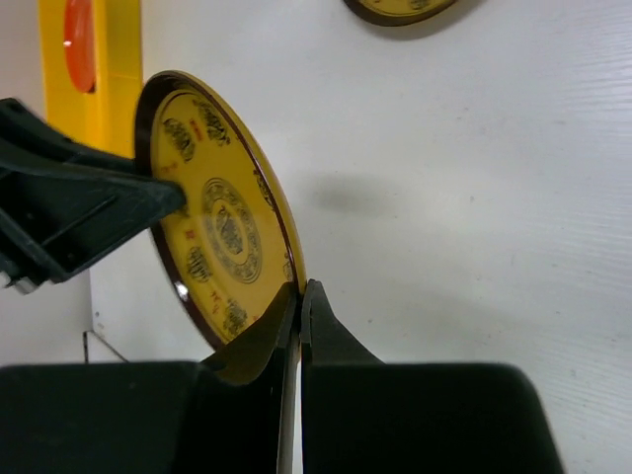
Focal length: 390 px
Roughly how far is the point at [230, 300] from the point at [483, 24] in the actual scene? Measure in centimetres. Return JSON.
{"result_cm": 22.8}
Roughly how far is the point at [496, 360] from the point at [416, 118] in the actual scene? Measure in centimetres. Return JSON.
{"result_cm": 17.5}
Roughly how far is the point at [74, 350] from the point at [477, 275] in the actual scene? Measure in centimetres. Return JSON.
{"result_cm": 83.5}
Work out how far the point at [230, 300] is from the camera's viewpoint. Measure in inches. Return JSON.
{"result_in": 8.3}
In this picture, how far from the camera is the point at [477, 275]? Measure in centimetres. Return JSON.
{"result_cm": 26.0}
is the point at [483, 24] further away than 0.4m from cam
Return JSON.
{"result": false}
